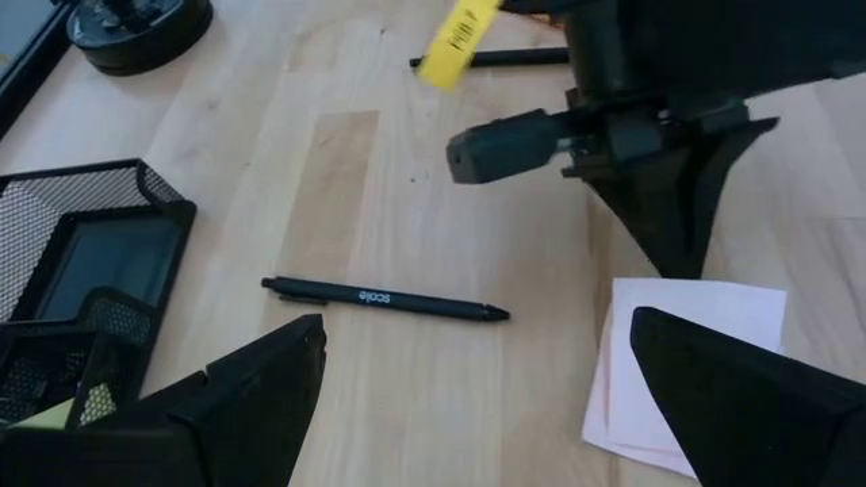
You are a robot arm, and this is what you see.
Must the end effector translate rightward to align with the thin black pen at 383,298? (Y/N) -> N
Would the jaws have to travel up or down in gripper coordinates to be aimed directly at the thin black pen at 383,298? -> down
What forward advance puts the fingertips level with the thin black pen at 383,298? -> 12 cm
